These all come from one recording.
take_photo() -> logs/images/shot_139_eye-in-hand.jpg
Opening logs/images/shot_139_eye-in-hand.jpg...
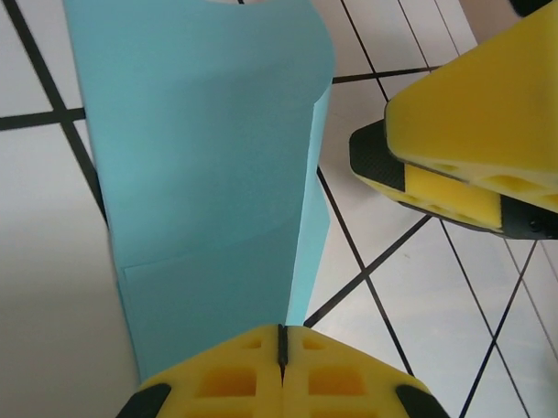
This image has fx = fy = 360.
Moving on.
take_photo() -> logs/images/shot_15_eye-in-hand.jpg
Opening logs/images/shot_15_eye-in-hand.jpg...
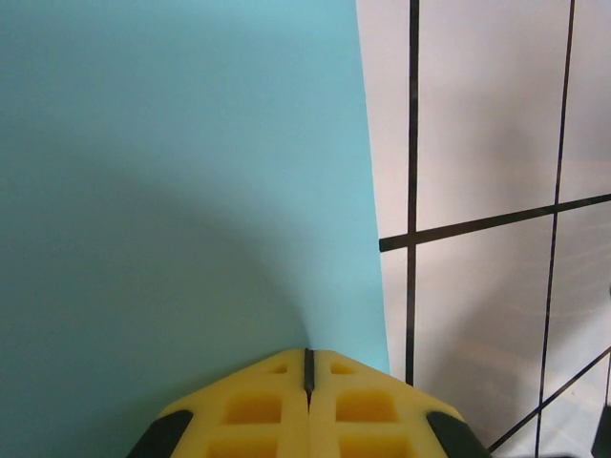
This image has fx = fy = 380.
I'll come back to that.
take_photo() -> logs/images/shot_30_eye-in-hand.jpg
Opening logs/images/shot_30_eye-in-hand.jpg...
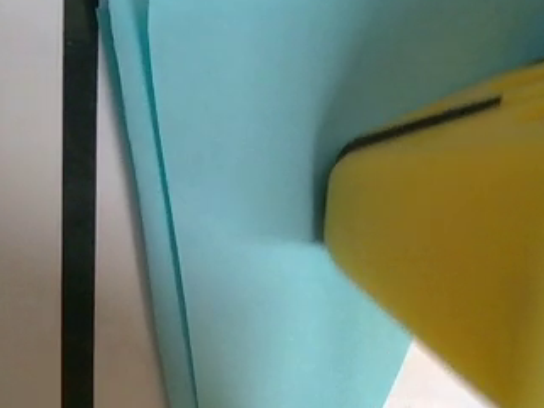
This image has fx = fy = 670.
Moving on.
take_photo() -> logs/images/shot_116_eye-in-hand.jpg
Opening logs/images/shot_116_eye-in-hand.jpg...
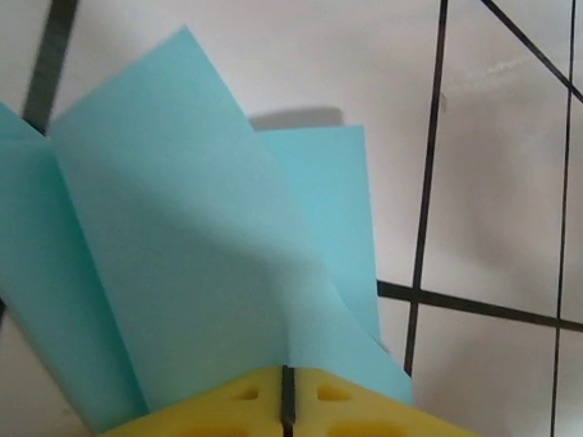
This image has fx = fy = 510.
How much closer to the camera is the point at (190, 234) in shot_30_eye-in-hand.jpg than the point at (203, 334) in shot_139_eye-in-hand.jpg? 35 mm
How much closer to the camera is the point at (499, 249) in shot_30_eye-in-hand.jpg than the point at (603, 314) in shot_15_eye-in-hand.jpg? 157 mm
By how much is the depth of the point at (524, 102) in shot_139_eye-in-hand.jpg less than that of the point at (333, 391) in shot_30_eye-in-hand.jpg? 29 mm
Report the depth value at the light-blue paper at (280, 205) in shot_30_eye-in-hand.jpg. 90 mm
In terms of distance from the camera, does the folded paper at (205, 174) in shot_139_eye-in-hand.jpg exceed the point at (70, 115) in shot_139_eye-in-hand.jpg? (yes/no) yes
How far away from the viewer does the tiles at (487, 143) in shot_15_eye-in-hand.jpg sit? 132 mm
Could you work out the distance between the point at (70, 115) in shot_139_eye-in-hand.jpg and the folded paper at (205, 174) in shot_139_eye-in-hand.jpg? 47 mm
